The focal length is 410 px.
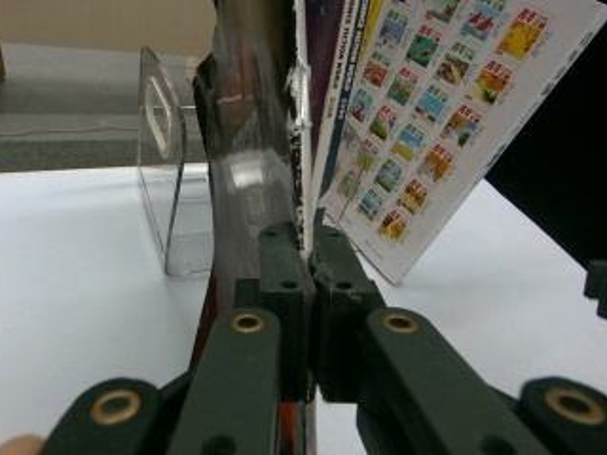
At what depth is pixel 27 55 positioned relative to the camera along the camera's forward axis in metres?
1.853

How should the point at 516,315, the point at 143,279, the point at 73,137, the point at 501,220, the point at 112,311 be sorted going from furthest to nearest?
the point at 73,137 > the point at 501,220 > the point at 516,315 > the point at 143,279 > the point at 112,311

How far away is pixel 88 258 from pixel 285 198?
283 mm

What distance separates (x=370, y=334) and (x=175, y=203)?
0.245m

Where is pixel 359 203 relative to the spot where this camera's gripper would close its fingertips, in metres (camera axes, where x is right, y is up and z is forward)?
(0.057, 0.032, 0.316)

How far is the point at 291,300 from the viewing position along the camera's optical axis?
0.079m

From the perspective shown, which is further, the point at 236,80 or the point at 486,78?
the point at 486,78

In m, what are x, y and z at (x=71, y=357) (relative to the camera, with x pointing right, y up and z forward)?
(-0.158, -0.089, 0.266)

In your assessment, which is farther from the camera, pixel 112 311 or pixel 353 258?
pixel 112 311

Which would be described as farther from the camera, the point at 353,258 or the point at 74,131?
the point at 74,131

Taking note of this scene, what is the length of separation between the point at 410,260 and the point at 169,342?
0.228m

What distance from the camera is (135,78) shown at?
2.009 meters

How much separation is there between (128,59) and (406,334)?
8.094ft

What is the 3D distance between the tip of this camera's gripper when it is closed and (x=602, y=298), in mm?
212

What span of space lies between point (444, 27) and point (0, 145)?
1.557m

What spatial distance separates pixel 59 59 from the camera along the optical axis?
191.8 cm

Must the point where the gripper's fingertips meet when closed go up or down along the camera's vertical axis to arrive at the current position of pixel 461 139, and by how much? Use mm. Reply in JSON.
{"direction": "up", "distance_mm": 79}

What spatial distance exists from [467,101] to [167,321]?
0.291 m

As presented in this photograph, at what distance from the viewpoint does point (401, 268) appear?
405 mm

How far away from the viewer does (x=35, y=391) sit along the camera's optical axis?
243 mm

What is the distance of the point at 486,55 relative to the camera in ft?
1.050

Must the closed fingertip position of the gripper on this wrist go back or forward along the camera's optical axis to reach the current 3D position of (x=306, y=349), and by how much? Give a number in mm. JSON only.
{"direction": "back", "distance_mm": 32}

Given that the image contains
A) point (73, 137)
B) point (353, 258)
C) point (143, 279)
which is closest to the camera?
point (353, 258)

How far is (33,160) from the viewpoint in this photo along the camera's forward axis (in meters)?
1.342

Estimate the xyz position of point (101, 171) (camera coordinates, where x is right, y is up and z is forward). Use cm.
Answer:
(-21.6, 6.0, 42.0)

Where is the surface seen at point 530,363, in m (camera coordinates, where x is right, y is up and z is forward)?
(0.207, -0.125, 0.396)

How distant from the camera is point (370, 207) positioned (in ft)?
1.375
